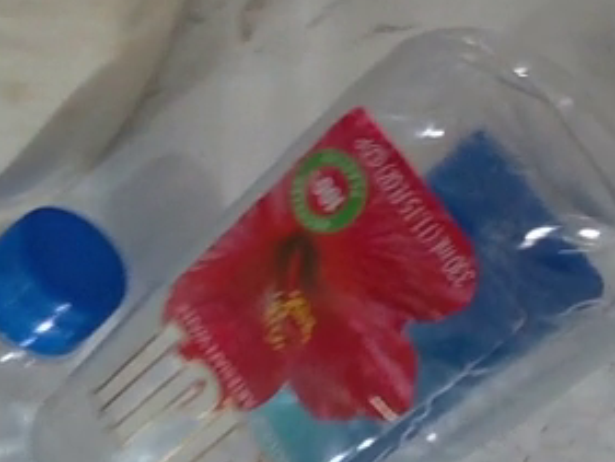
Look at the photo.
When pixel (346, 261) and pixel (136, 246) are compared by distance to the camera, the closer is pixel (346, 261).
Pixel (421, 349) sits 0.13 meters from the camera.
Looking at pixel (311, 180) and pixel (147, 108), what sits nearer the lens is pixel (311, 180).
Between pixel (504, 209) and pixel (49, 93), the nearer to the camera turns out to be pixel (504, 209).
